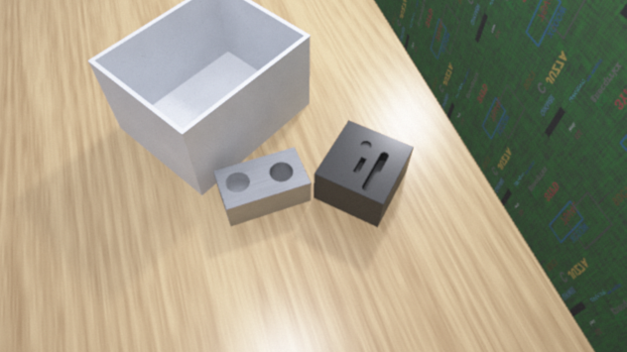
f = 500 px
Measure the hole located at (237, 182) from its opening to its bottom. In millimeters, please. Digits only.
15
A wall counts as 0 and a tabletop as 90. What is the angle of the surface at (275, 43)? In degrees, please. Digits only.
0
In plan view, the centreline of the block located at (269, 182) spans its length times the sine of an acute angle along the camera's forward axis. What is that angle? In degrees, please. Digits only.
21
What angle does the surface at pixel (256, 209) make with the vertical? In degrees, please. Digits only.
0
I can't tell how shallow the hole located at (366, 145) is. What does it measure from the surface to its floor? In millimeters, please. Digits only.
3
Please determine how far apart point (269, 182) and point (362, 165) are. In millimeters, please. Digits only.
115
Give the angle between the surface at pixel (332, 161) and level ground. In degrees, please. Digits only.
0
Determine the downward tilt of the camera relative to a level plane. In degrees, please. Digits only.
56
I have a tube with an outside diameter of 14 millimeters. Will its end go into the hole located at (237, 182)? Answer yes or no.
Yes.
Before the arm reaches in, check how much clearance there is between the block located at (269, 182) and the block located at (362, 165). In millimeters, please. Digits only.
4
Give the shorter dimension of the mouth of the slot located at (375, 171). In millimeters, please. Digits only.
11
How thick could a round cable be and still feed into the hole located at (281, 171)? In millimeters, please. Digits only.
29
